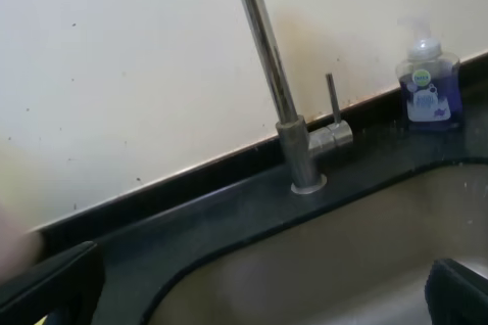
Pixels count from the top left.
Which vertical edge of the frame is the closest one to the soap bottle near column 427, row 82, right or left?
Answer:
right
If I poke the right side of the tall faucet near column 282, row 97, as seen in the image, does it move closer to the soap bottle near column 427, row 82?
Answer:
no
